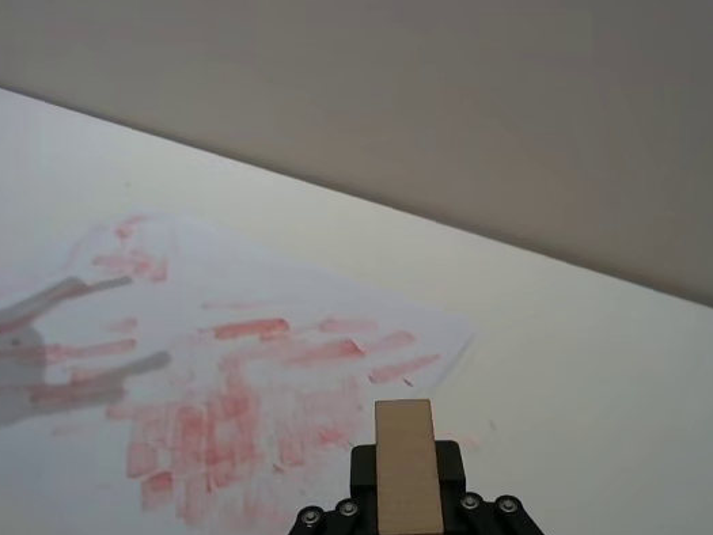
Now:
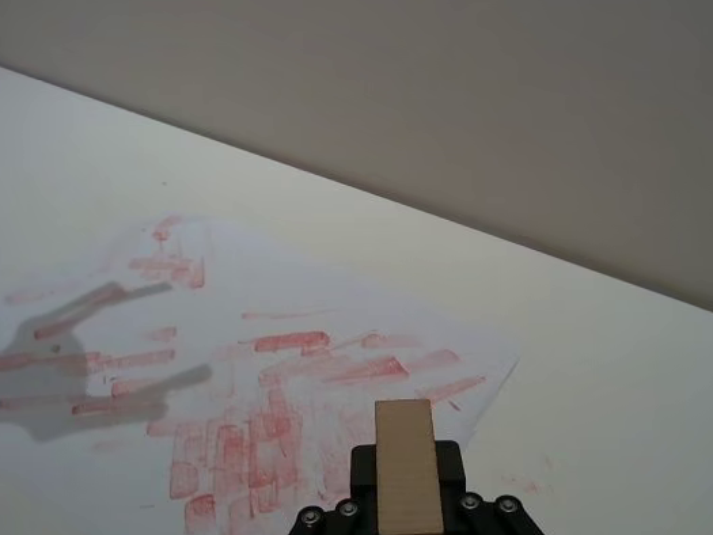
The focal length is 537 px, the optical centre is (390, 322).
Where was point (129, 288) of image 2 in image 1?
[90, 282]
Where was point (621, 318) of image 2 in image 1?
[572, 299]
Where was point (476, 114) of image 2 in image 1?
[428, 109]
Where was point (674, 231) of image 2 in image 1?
[619, 214]
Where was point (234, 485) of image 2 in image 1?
[192, 462]
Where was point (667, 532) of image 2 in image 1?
[611, 492]
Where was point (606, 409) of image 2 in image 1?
[556, 382]
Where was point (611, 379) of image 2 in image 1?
[561, 355]
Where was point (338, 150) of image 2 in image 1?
[300, 149]
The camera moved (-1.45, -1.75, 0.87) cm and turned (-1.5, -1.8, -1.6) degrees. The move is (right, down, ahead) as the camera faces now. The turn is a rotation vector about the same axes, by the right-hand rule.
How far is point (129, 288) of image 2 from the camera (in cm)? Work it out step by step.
In image 1: (90, 282)
Lens distortion: small
With the camera's turn undone = (90, 282) rotated by (1.5, 1.8, 1.6) degrees = (112, 261)
Shift in y = 261 − 288 = -27 px
Pixels from centre = 261 − 322 = -61 px
Depth = (focal length × move down − pixels from centre × move ahead) / shift = (537 × (-1.75) − (-61) × 0.87) / (-27) = (-939.75 − (-53.07)) / (-27) = -886.68 / (-27) = 32.8 cm
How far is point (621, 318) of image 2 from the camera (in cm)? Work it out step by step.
In image 1: (572, 299)
Lens distortion: small
With the camera's turn undone = (572, 299) rotated by (1.5, 1.8, 1.6) degrees = (592, 290)
Shift in x = 592 − 621 = -29 px
Pixels from centre = 592 − 390 = 202 px
Depth = (focal length × move right − pixels from centre × move ahead) / shift = (537 × (-1.45) − 202 × 0.87) / (-29) = (-778.65 − 175.74) / (-29) = -954.39 / (-29) = 32.9 cm
